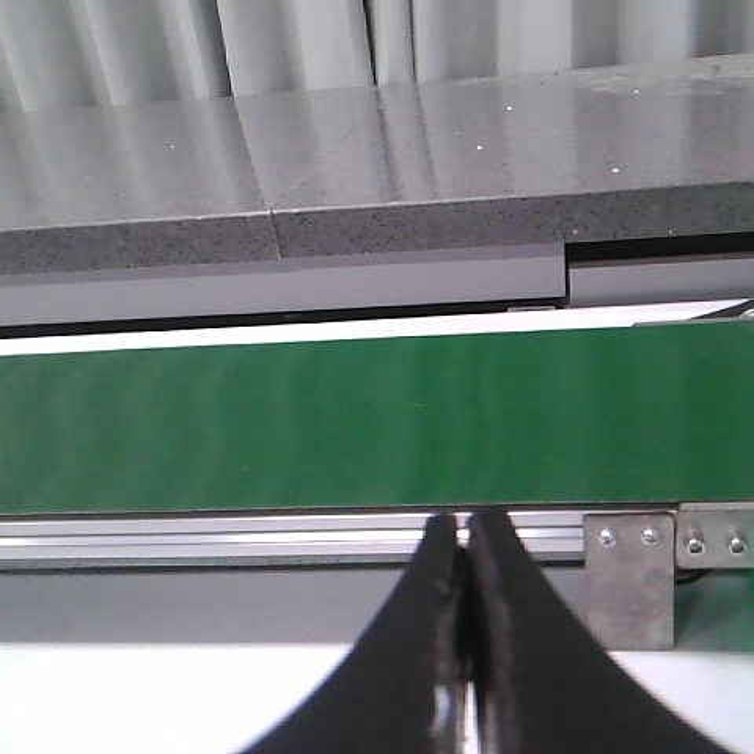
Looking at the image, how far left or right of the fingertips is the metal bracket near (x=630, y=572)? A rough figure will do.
Right 6 centimeters
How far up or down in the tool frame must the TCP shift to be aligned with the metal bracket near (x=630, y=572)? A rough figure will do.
Down 11 centimeters
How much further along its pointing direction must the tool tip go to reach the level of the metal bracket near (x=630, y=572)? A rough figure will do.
15 centimeters
